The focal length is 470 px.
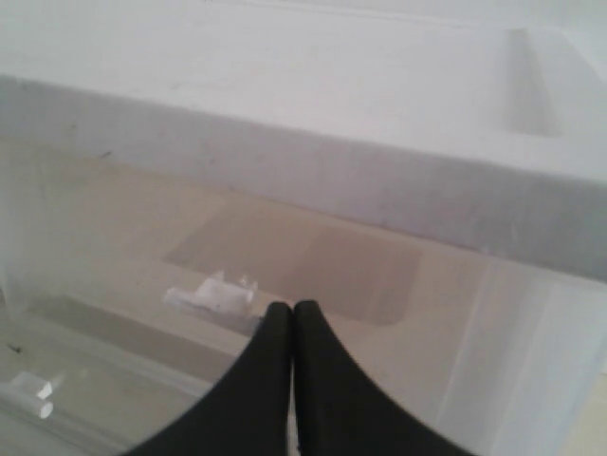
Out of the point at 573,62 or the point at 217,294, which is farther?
the point at 573,62

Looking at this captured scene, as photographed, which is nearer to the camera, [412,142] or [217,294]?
[412,142]

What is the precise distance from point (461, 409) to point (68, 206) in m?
0.129

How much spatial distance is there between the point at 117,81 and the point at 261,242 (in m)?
0.054

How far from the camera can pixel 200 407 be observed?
71 mm

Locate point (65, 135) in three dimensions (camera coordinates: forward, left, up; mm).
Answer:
(114, 57, 18)

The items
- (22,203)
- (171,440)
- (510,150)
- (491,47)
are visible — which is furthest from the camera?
(491,47)

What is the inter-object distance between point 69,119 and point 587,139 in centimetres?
11.3

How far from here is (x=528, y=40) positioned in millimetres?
226

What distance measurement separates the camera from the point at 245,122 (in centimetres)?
9.5

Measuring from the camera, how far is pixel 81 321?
6.65 inches

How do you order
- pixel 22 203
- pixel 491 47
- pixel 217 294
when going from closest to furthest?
1. pixel 217 294
2. pixel 22 203
3. pixel 491 47

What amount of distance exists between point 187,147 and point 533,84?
0.103 metres

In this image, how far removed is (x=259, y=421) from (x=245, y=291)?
0.065m

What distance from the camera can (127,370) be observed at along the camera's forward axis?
16.2 cm

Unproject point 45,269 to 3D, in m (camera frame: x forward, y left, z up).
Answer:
(0.169, 0.091, -0.022)

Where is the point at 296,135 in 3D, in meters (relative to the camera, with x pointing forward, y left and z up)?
(0.091, 0.001, 0.014)

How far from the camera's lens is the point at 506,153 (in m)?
0.083

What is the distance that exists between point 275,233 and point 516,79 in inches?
3.51

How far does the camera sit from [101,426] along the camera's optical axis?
191 millimetres

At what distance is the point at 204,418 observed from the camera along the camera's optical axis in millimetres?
67

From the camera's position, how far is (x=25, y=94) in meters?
0.114

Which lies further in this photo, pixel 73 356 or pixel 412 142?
pixel 73 356
